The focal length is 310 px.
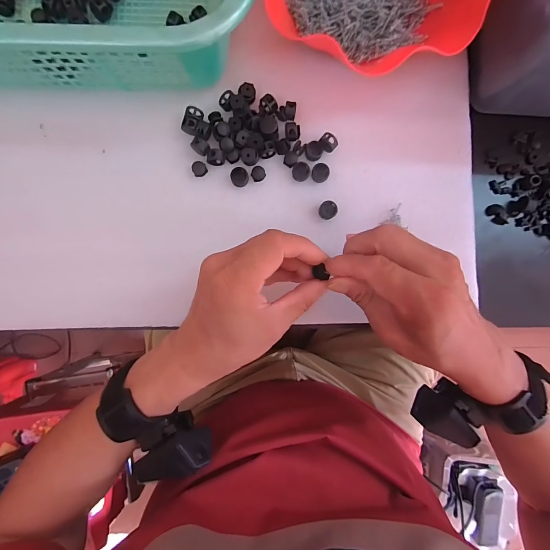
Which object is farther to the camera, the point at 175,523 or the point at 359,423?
the point at 359,423

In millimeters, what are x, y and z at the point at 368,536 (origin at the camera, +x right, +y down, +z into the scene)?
(69, 192, 227)

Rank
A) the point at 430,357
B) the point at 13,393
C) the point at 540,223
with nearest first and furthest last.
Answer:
1. the point at 430,357
2. the point at 540,223
3. the point at 13,393

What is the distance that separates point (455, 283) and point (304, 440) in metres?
0.200

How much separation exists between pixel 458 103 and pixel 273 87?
189 millimetres

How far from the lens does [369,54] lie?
29.9 centimetres

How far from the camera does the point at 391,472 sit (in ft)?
0.972

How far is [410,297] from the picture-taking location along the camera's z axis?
193 mm

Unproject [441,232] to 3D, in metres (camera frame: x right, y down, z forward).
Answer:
(0.165, -0.043, 0.308)

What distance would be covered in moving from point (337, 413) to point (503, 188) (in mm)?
299

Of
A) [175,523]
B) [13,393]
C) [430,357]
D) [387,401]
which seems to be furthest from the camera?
[13,393]

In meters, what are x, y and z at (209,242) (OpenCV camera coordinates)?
(-0.065, -0.032, 0.309)

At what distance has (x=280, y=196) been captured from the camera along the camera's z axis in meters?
0.308

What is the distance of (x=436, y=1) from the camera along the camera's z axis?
0.305m

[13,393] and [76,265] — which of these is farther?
[13,393]

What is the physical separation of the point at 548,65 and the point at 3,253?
495 mm

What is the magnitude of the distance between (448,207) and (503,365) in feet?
0.510

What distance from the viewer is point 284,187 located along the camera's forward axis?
0.308m

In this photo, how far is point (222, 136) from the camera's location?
0.292 metres

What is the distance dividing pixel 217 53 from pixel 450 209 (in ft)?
0.867

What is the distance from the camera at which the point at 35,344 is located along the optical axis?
944 mm

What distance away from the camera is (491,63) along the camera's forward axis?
0.296m

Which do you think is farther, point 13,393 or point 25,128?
point 13,393
